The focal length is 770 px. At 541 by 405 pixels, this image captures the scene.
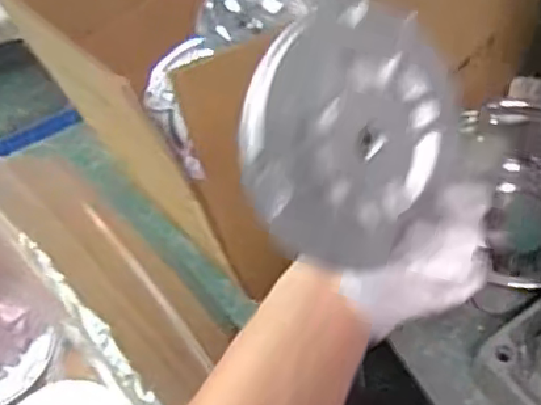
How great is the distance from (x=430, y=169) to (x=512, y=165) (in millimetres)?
389

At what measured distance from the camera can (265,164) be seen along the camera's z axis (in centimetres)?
37.0

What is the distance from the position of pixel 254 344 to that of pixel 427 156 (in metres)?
0.14

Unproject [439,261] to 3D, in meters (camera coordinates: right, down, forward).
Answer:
(0.095, 0.033, 0.425)

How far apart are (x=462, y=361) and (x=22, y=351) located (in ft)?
1.58

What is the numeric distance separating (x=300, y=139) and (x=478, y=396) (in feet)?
1.39

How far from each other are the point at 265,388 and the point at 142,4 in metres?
0.53

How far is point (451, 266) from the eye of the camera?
0.43m

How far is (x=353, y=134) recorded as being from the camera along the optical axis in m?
0.40

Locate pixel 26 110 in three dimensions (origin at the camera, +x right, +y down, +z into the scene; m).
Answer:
(-0.562, -0.220, 1.926)

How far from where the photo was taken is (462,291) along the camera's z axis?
43.4 cm

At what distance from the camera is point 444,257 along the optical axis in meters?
0.42

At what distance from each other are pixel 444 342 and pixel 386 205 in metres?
0.38

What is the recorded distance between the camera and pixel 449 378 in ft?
2.36

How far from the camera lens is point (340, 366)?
16.50 inches

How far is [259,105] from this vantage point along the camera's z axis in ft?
1.20

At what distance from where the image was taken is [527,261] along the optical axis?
786mm

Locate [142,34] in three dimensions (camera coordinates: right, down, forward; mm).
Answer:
(-131, -179, 845)
